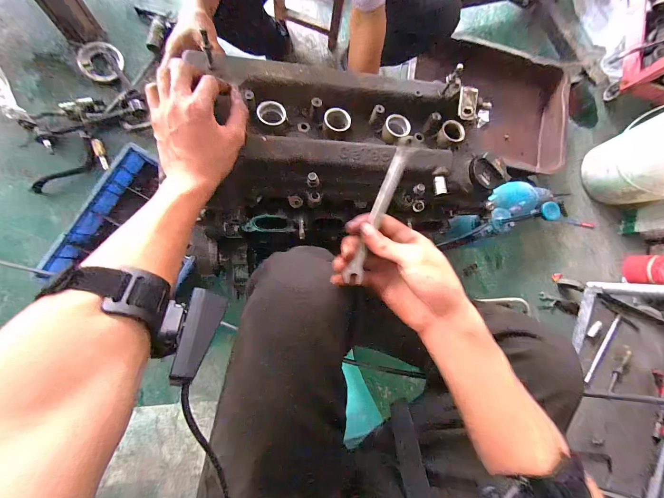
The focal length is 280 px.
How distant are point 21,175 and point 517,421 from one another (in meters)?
1.23

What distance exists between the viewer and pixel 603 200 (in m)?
1.11

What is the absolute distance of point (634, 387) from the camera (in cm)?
96.2

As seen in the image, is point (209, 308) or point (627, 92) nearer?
point (209, 308)

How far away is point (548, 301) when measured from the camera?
3.552ft

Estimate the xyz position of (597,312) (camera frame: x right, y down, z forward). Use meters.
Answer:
(0.924, 0.220, 0.973)

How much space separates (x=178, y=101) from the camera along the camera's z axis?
27.9cm

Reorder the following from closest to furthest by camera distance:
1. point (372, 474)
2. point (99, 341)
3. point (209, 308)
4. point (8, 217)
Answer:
1. point (99, 341)
2. point (209, 308)
3. point (372, 474)
4. point (8, 217)

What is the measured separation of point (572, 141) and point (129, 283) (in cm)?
160.5

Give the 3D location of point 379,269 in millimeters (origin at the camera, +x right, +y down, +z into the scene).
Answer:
(50, 22, 294)

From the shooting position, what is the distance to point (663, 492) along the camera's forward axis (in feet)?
3.13

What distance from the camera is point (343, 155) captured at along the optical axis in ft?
1.19

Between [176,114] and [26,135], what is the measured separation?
2.995 ft

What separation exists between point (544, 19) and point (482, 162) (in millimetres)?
1232

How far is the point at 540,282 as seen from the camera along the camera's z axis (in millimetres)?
1078

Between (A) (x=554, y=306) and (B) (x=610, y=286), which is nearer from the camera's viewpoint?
(B) (x=610, y=286)

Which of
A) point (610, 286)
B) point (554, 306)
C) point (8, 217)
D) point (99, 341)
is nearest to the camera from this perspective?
point (99, 341)

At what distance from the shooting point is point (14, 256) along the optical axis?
780mm

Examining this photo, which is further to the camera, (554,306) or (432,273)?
(554,306)

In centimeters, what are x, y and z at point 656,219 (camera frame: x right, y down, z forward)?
(130.5, -11.8, 112.5)

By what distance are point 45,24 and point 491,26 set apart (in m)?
1.54

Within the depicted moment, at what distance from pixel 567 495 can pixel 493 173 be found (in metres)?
0.34

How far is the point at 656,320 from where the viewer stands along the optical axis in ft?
3.39
